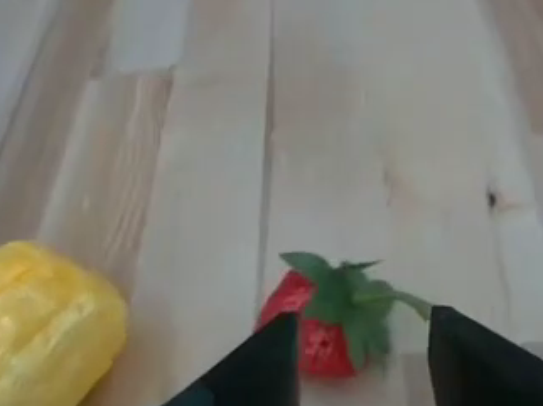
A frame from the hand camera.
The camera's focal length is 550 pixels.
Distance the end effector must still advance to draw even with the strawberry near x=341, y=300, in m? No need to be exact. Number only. 0.03
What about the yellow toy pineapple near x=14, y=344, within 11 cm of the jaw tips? yes
